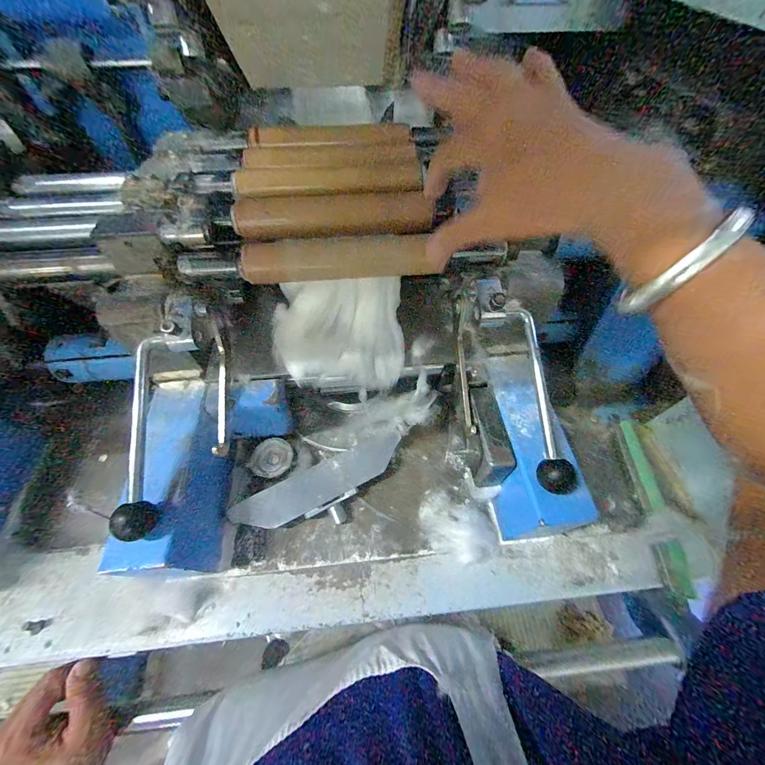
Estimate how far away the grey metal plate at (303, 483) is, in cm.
34.8
